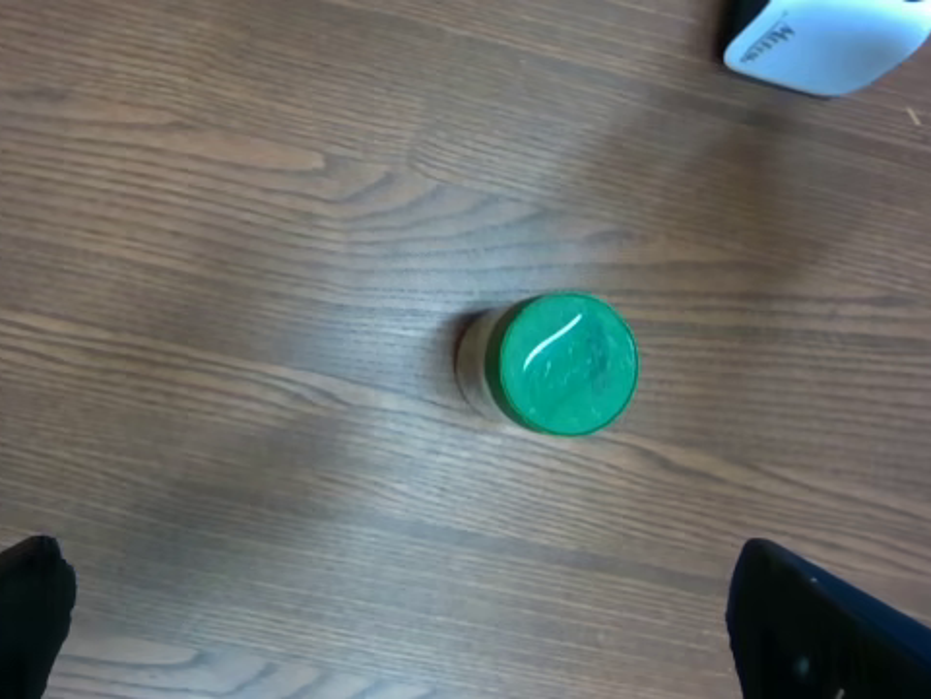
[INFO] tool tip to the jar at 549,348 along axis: 18.1 cm
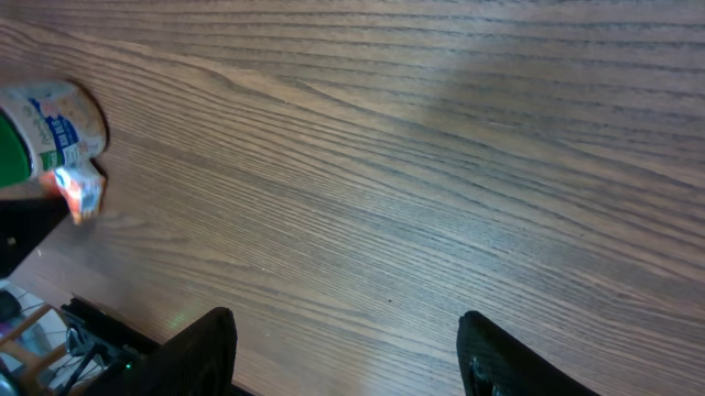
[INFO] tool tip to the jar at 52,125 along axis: 19.0 cm
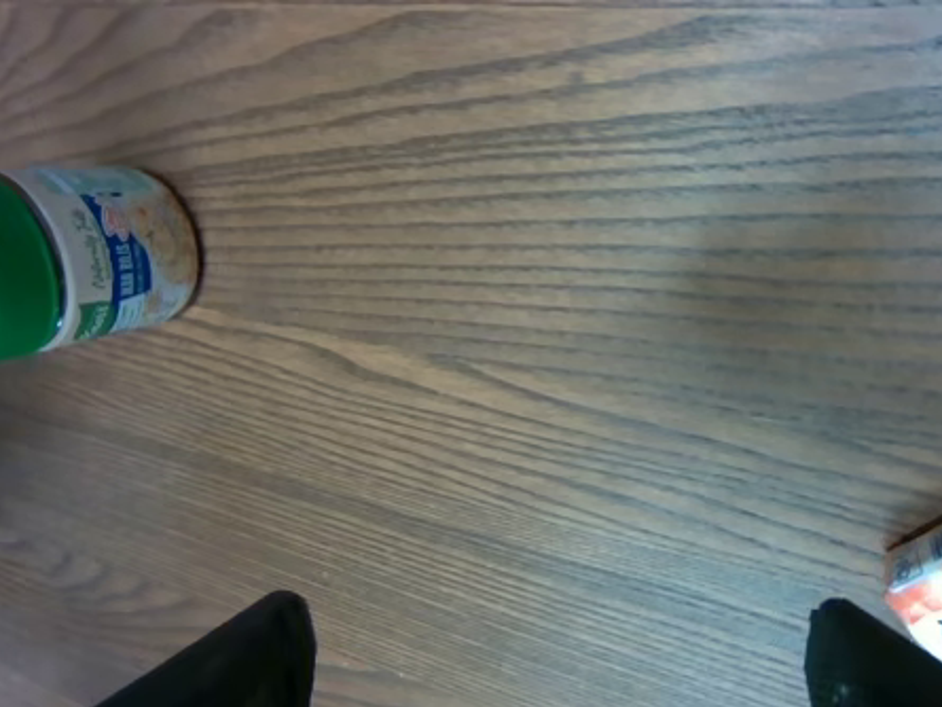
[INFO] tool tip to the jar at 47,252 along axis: 14.9 cm
